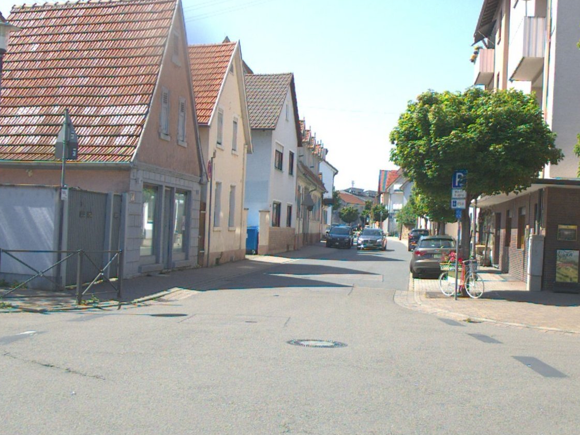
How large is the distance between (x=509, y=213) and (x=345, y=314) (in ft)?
62.2

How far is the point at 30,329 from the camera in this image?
11704 mm

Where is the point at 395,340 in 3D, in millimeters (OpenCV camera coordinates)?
(1442, 1610, 11405)

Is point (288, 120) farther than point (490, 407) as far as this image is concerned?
Yes

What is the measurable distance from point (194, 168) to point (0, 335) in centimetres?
1610

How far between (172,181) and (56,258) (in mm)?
7830

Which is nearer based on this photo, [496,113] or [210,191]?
[496,113]

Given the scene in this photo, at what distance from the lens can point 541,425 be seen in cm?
649

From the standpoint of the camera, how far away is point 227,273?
26202 millimetres

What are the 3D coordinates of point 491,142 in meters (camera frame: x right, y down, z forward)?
(4.80, -1.70, 19.70)

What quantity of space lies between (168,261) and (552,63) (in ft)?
40.2

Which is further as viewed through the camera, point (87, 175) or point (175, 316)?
point (87, 175)

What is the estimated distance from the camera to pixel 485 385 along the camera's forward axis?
316 inches

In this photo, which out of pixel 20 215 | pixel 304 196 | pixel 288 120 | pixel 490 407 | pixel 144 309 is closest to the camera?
pixel 490 407

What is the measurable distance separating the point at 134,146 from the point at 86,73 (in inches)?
145

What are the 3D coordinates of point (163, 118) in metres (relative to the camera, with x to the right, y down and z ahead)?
(-3.49, -2.61, 23.27)

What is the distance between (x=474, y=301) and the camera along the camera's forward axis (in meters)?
19.7

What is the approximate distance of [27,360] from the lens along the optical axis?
28.5 feet

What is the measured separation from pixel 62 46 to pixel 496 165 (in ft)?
42.9

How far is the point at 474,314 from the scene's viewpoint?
17.1 m

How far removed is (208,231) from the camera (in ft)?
93.5

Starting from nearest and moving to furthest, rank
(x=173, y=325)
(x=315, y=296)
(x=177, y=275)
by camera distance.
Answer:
(x=173, y=325), (x=315, y=296), (x=177, y=275)

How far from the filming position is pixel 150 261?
23.1m
